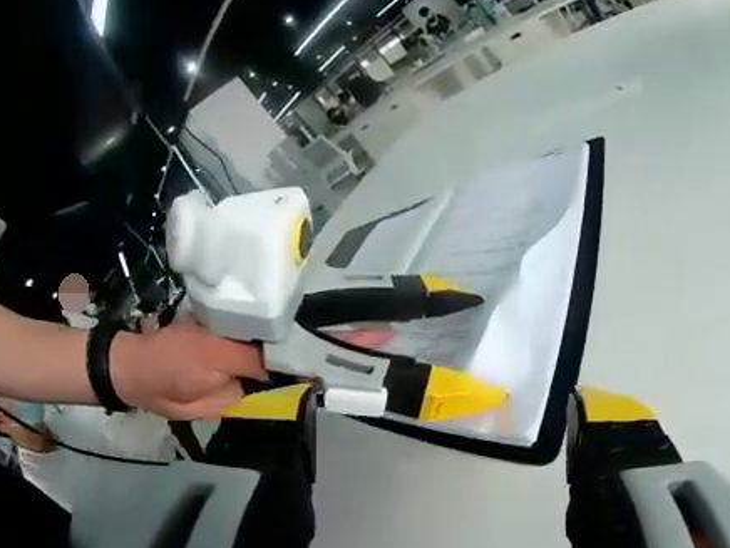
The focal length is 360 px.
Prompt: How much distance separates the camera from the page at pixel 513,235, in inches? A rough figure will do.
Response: ~11 in

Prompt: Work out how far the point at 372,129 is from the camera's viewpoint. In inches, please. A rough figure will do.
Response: ~112 in

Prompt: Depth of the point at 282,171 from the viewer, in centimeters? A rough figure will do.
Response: ~404 cm

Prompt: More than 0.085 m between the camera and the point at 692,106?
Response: yes

